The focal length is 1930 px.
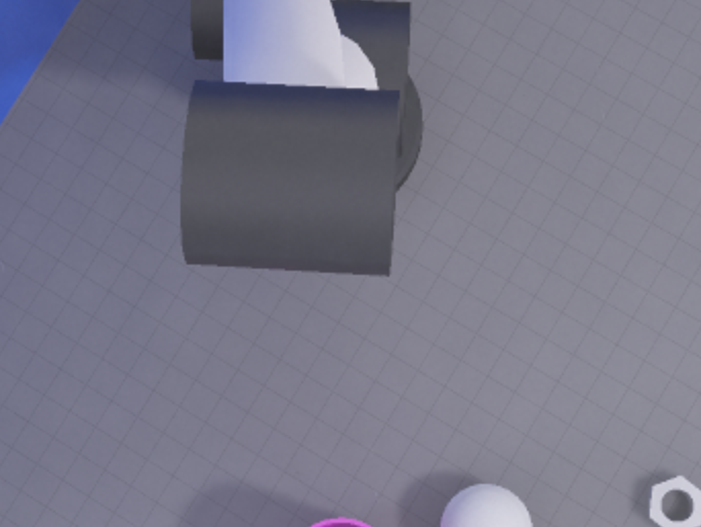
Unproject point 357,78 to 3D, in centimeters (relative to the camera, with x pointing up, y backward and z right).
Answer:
(11.6, -121.2, 0.5)

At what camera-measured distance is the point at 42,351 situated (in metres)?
1.493

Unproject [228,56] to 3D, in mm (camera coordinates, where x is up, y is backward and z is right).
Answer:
(133, -1237, -78)

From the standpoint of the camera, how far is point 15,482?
4.854 feet

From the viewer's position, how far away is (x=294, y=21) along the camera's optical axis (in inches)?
48.30

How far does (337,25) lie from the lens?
50.55 inches

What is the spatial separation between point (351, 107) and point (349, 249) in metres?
0.078

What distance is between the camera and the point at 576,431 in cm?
147.3

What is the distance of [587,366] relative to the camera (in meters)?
1.480

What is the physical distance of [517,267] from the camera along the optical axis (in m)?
1.492

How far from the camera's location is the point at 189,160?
105.5 centimetres

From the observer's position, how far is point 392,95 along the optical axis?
108.1cm

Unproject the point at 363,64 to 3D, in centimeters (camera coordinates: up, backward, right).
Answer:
(13.0, -125.6, 0.9)

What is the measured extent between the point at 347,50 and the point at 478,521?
368 mm
